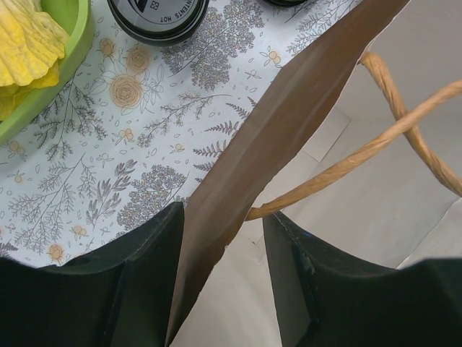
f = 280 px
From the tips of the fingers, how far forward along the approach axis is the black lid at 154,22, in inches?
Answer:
~6.9 inches
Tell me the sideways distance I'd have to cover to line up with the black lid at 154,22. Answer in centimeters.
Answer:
Left: 6.1 centimeters
